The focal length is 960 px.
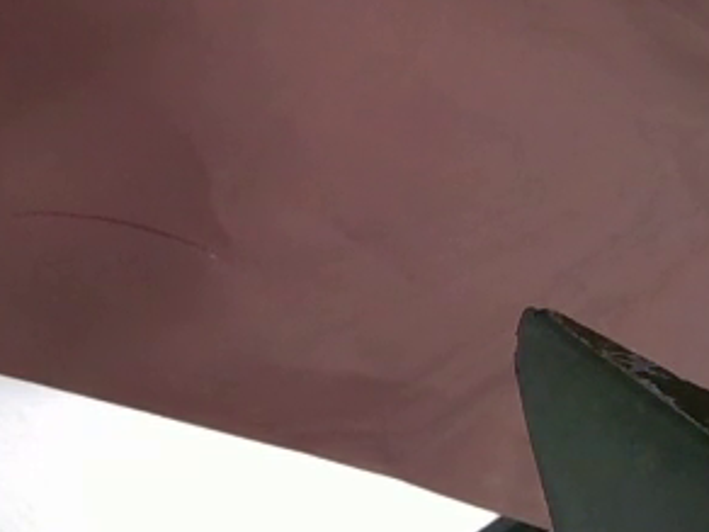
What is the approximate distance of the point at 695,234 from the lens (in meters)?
0.330

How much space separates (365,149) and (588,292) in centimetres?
9.6

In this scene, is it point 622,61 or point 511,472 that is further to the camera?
point 511,472

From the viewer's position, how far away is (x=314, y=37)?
10.49 inches

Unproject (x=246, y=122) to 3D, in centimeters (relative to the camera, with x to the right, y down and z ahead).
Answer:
(-3.1, -4.1, 27.0)

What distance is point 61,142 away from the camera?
0.255 metres

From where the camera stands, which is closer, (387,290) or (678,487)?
(678,487)

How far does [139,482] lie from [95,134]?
11.5 centimetres

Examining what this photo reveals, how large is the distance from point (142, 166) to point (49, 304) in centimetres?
4.9

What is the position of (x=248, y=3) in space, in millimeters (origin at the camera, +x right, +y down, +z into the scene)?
(-29, -72, 257)

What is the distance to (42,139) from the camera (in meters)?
0.253

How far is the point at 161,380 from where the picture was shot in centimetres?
29.1

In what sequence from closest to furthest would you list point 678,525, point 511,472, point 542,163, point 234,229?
point 678,525
point 234,229
point 542,163
point 511,472

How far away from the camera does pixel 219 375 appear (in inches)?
11.70

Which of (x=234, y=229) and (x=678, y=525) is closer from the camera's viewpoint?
(x=678, y=525)

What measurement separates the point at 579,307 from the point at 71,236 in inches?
6.60

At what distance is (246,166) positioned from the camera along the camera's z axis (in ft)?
0.900

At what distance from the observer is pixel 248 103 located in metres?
0.268

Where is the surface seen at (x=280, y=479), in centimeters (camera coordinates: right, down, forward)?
(-2.5, 7.0, 31.8)

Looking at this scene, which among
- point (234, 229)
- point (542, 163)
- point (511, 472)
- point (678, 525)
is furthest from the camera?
point (511, 472)

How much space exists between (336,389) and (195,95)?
0.107m

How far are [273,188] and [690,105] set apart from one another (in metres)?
0.136

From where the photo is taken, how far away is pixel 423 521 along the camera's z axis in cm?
34.2
